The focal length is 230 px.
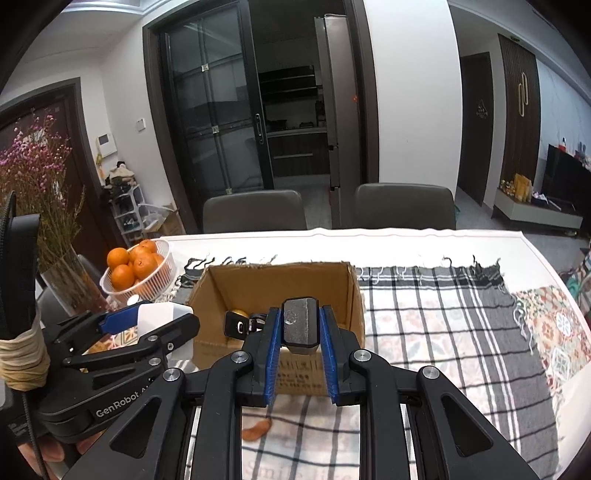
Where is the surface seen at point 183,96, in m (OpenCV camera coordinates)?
(-0.860, -1.167, 1.224)

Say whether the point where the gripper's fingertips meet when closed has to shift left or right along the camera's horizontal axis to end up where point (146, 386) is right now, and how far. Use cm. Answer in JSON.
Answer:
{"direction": "left", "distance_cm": 7.5}

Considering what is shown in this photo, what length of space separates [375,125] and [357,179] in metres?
0.51

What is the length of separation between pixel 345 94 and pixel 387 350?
155.5 cm

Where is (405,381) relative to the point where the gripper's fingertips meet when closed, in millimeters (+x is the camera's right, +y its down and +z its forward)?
(36, 9, -64)

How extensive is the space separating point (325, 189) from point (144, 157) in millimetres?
2186

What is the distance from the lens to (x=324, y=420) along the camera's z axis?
0.27 metres

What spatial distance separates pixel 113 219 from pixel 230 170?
3.820ft

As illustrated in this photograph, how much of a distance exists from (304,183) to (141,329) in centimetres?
322.6

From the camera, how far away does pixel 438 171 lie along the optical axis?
124.2 cm

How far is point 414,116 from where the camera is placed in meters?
1.06

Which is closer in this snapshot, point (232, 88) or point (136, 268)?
point (136, 268)

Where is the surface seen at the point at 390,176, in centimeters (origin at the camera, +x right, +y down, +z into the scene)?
(58.9, -50.5, 133.0)

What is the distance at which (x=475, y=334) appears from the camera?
1.067 ft

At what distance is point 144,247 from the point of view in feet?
1.72

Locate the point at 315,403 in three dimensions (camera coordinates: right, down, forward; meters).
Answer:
(0.025, 0.227, 0.293)

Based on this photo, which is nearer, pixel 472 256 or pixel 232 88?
pixel 472 256

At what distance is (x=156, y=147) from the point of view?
137.5 centimetres

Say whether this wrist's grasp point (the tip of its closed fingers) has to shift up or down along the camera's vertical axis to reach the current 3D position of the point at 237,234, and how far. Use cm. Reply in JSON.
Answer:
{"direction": "up", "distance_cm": 10.4}

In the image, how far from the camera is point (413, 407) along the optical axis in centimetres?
5.9

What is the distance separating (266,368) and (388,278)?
47.0cm

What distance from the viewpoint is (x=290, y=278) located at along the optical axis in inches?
13.76

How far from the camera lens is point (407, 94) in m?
0.99

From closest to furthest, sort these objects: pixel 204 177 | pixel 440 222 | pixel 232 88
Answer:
1. pixel 440 222
2. pixel 232 88
3. pixel 204 177

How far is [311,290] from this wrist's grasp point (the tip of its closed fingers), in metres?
0.23

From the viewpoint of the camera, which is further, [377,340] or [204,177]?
[204,177]

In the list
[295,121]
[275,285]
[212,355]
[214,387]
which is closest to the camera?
[214,387]
